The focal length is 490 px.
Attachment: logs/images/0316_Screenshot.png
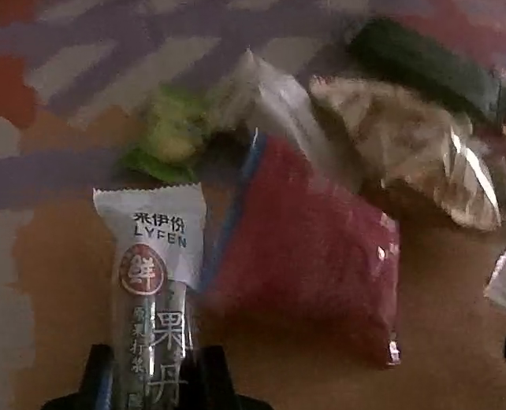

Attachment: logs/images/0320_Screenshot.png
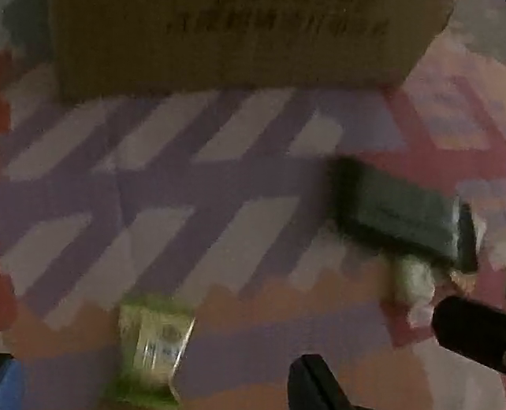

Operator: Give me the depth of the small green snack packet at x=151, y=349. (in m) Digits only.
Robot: 0.176
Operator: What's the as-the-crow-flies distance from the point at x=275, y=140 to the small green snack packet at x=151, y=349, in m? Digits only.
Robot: 0.138
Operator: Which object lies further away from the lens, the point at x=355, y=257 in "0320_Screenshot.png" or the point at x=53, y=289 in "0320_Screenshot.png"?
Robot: point at x=355, y=257 in "0320_Screenshot.png"
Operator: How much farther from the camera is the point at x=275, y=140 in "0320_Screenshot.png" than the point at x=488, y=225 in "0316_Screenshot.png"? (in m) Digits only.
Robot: 0.086
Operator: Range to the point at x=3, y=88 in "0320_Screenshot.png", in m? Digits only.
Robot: 0.236
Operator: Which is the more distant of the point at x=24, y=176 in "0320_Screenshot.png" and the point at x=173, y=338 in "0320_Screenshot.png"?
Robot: point at x=24, y=176 in "0320_Screenshot.png"
